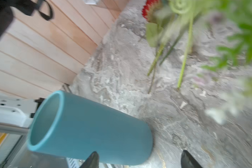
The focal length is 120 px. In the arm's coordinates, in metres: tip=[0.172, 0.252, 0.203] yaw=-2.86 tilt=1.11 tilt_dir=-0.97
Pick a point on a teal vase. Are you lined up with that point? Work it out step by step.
Teal vase: at (90, 127)
Going straight down, the gripper lands at: (188, 162)
Gap right in the picture: about -0.079 m
Gap up in the picture: about 0.036 m
Picture right, in the arm's axes = (cos(yaw), sin(yaw)) = (cos(-2.86), sin(-2.86)) = (-0.961, -0.278)
Picture up, in the arm's axes = (-sin(yaw), cos(yaw)) = (0.278, -0.961)
Move = gap right * picture right + gap up * picture up = -0.079 * (-0.961, -0.278) + 0.036 * (0.278, -0.961) = (0.086, -0.013) m
Target = tip + move = (0.172, 0.252) + (0.086, -0.013) = (0.258, 0.239) m
Length of the move = sqrt(0.086^2 + (-0.013)^2) = 0.087 m
Lined up (within 0.02 m)? 0.087 >= 0.02, so no
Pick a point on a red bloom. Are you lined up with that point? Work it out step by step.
Red bloom: at (150, 8)
Going straight down, the gripper lands at: (188, 162)
Gap right in the picture: about -0.016 m
Gap up in the picture: about 0.417 m
Picture right, in the arm's axes = (cos(yaw), sin(yaw)) = (cos(-2.86), sin(-2.86)) = (-0.961, -0.278)
Picture up, in the arm's axes = (-sin(yaw), cos(yaw)) = (0.278, -0.961)
Move = gap right * picture right + gap up * picture up = -0.016 * (-0.961, -0.278) + 0.417 * (0.278, -0.961) = (0.131, -0.396) m
Target = tip + move = (0.172, 0.252) + (0.131, -0.396) = (0.303, -0.144) m
Length of the move = sqrt(0.131^2 + (-0.396)^2) = 0.417 m
Lined up (within 0.02 m)? 0.417 >= 0.02, so no
